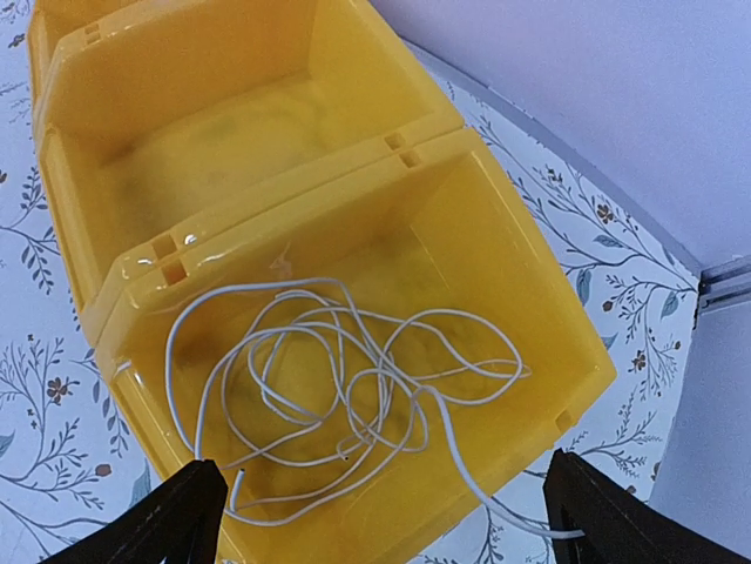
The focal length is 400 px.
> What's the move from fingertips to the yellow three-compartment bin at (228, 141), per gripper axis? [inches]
3.3 inches left, 2.7 inches up, 6.2 inches forward.
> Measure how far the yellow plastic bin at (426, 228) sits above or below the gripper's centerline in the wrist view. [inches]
0.9 inches up.
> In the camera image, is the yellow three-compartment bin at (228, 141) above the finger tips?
Yes.
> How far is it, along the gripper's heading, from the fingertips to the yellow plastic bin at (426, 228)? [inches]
Around 5.2 inches.
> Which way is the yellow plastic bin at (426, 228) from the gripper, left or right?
Right.
